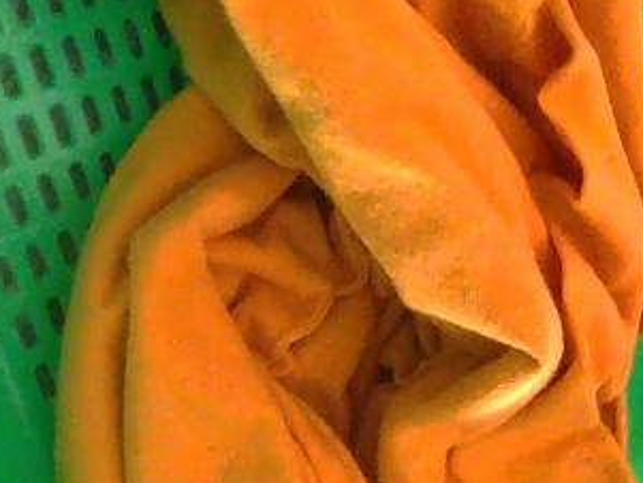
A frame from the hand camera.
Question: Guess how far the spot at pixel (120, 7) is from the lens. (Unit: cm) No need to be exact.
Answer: 16

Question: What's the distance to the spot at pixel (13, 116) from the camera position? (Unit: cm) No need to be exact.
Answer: 15

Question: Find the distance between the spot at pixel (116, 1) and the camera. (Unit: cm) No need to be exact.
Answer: 16

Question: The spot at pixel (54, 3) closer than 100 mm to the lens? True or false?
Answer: false

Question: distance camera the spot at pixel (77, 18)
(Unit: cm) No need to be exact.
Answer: 16

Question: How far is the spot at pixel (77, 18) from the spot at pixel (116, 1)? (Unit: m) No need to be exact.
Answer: 0.01

